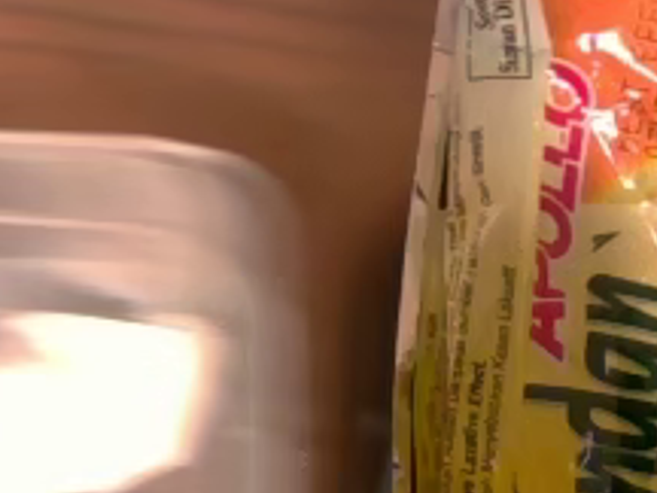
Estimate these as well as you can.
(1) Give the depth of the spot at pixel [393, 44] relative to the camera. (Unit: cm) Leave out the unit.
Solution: 32.1
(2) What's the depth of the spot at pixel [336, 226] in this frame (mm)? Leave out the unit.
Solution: 297
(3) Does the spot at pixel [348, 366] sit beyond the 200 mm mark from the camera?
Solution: yes
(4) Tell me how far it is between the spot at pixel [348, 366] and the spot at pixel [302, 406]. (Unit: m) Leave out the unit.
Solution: 0.017
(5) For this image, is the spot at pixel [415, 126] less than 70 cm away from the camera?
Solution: yes
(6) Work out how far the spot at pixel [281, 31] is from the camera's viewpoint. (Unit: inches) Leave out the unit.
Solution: 12.7
